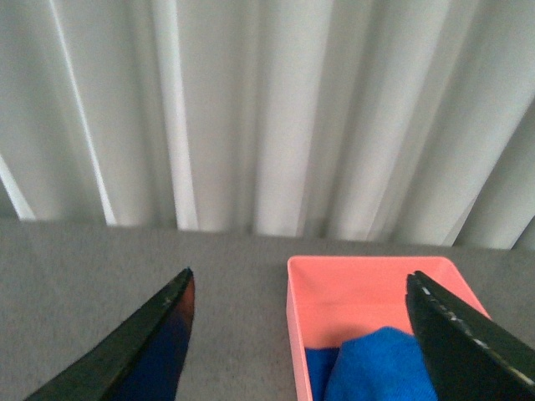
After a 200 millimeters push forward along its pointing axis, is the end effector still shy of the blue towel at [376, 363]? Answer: No
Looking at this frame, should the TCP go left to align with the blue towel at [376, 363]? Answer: No
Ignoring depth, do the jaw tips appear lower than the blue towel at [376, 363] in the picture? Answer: No
